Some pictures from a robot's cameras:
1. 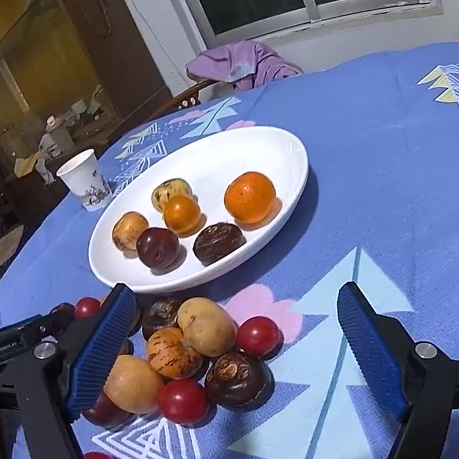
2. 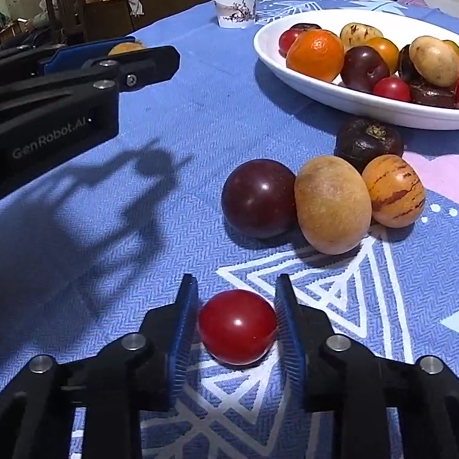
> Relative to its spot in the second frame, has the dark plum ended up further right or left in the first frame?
left
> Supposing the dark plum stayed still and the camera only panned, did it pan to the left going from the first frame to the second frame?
yes
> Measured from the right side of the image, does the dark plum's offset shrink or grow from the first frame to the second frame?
shrink
